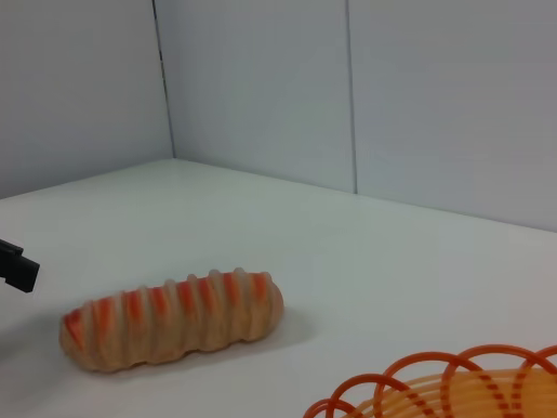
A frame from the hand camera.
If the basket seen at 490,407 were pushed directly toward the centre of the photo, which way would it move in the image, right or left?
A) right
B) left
B) left
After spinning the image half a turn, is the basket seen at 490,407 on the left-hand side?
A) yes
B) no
A) yes
